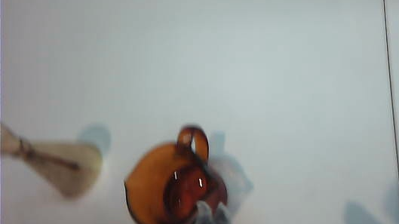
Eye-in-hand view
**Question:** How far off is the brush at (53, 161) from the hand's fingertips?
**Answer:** The fingertips are 255 millimeters from the brush at (53, 161).

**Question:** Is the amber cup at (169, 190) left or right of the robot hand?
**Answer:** Left, judging by the image.

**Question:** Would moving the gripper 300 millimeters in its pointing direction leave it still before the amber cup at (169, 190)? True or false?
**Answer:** false

